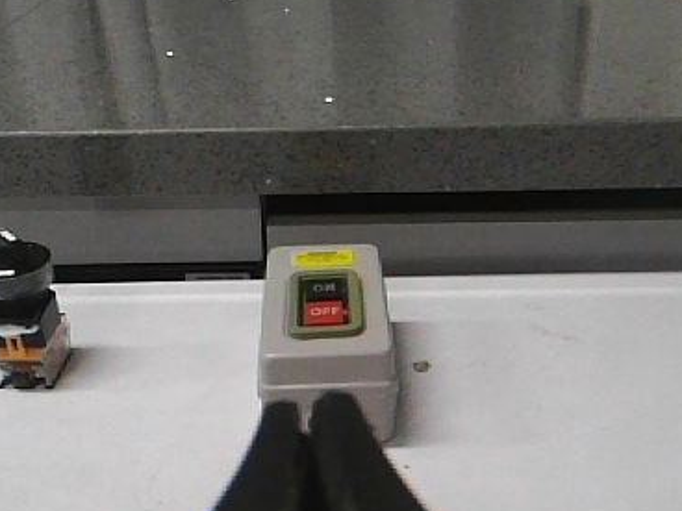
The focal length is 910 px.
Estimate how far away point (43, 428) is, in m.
0.418
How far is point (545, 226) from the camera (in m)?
0.522
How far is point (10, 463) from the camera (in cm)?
39.8
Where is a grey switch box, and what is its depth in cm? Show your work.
Pixel: (327, 315)
Endpoints: (262, 337), (392, 343)
Span in pixels = sqrt((392 - 262)^2 + (343 - 337)^2) = 130 px
True span ≈ 5.6 cm
Distance = focal length * true span / span in pixels = 910 * 5.6 / 130 = 39.2 cm
